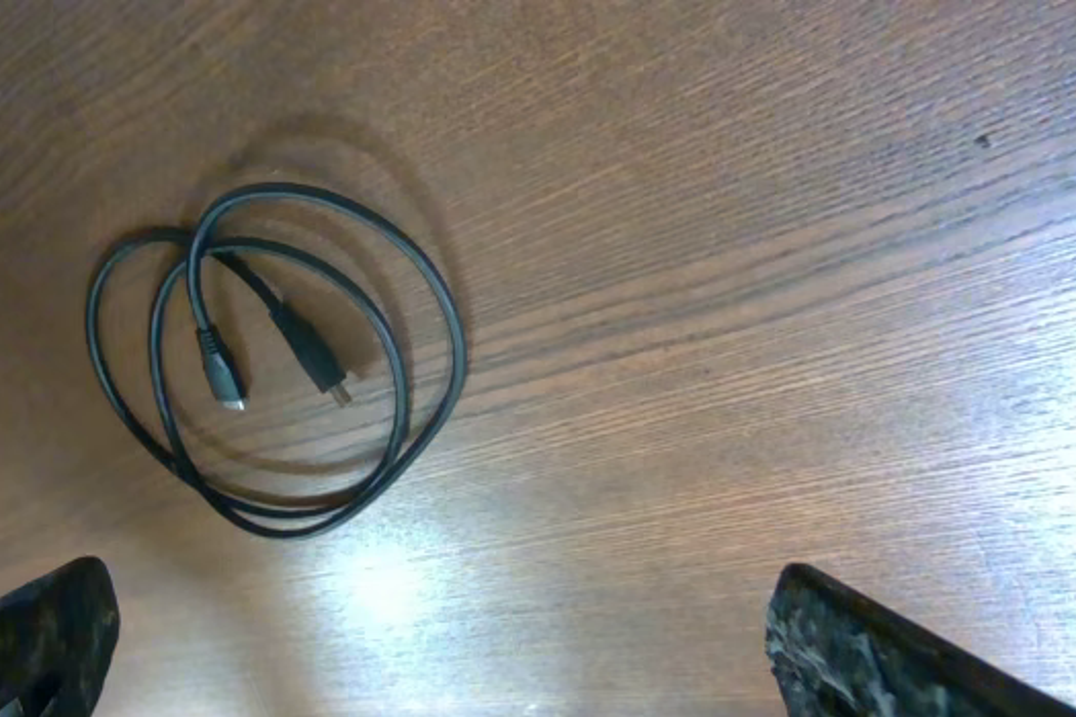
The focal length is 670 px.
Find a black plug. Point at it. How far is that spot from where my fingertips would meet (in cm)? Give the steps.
Where the fingertips would meet: pixel (439, 610), depth ≈ 9.5 cm
Black plug: pixel (316, 359), depth ≈ 28.6 cm
Forward = object depth - fingertip depth = 28.6 - 9.5 = 19.1 cm
Right of the fingertips ≈ -5.3 cm
Down from the fingertips ≈ -3.8 cm
Distance = sqrt(forward^2 + right^2 + down^2) = sqrt(19.1^2 + (-5.3)^2 + (-3.8)^2) = 20.2 cm
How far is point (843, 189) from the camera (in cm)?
20.3
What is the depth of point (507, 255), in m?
0.249
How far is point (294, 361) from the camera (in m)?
0.305
